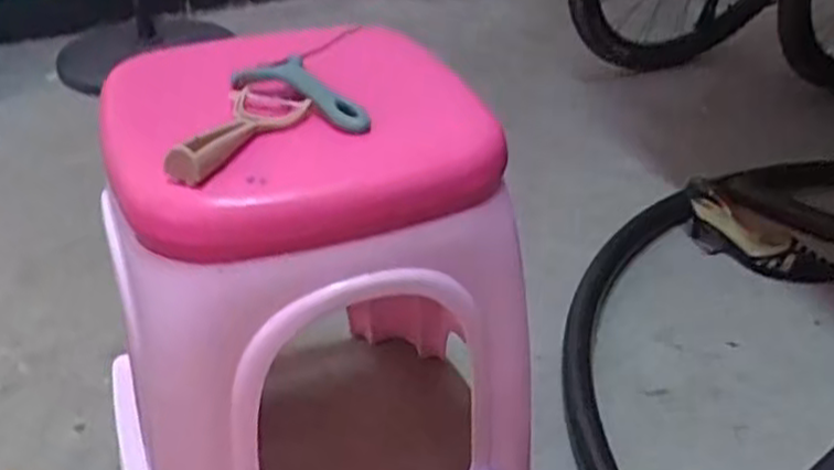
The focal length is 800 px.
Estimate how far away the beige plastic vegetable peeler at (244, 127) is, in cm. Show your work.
Edges: (174, 182), (308, 99)
True size ~ 11.4 cm
Size in pixels = sqrt((308 - 174)**2 + (182 - 99)**2) = 158 px
Distance from the camera = focal length * true size / size in pixels = 800 * 11.4 / 158 = 57.7 cm
